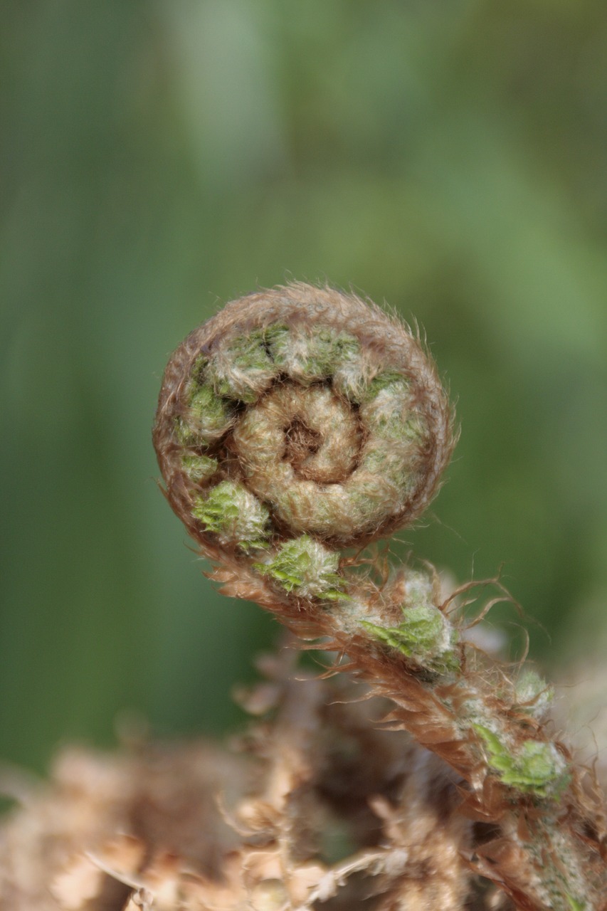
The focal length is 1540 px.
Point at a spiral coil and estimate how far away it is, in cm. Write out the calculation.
Position in the image: (299, 431)
Edges: (203, 551), (395, 319)
Apparent span = sqrt((395 - 203)^2 + (551 - 319)^2) = 301 px
True span ≈ 2.5 cm
Depth = focal length * true span / apparent span = 1540 * 2.5 / 301 = 12.8 cm
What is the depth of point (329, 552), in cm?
12.7
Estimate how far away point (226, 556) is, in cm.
12.8
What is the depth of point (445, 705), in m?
0.126
